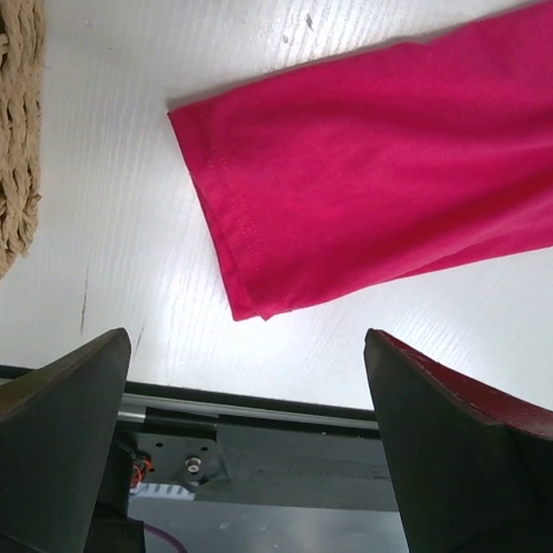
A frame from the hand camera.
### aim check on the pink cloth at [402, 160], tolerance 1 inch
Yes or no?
no

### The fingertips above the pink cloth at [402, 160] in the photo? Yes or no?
no

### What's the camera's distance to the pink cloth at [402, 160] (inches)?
9.5

